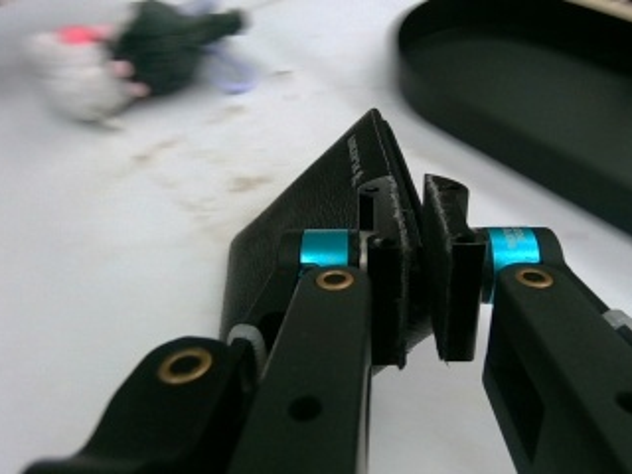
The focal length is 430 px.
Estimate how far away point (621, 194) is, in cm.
20.1
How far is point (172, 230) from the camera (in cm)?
22.7
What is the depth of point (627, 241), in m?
0.213
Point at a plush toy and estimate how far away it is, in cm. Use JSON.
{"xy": [105, 66], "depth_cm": 26.7}
